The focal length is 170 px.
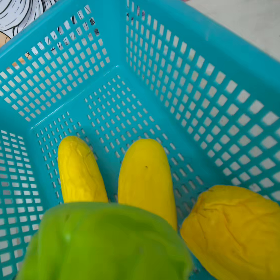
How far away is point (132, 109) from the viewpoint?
0.809 feet

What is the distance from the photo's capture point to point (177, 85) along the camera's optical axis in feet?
0.63

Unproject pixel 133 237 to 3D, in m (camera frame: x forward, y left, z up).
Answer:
(0.069, 0.003, -0.037)

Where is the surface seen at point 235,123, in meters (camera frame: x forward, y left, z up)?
(0.159, -0.072, 0.012)

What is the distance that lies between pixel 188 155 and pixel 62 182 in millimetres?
149

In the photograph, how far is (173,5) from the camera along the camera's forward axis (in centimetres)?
16.0

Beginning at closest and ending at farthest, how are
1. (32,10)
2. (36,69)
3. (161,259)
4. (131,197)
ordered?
(161,259) < (131,197) < (36,69) < (32,10)

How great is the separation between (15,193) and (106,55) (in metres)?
0.23

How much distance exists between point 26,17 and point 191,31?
32.2cm

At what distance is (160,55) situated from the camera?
0.20 metres

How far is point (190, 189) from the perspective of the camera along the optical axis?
20.2 cm

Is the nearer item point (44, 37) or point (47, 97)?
point (44, 37)

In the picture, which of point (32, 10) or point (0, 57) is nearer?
point (0, 57)

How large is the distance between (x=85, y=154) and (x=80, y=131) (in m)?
0.06

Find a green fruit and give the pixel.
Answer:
[102,250]

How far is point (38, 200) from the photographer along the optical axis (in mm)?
202

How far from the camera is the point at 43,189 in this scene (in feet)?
0.71

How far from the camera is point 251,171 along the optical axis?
0.555 ft
